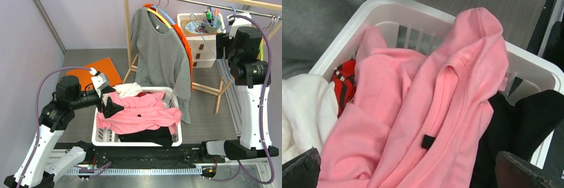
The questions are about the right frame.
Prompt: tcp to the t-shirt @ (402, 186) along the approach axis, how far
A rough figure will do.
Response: I'd say 6cm.

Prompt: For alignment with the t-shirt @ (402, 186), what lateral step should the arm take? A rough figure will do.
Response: From here, 1cm left.

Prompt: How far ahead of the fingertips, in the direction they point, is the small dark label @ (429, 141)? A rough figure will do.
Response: Estimated 12cm.

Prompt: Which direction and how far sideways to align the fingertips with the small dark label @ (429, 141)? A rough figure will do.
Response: Best guess: 2cm right.

